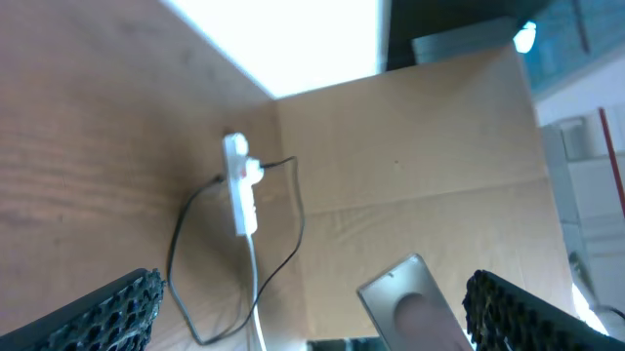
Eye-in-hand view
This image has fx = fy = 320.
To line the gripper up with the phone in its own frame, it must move 192 mm down.
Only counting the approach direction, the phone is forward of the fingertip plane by 152 mm.
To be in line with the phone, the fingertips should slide 97 mm to the right.
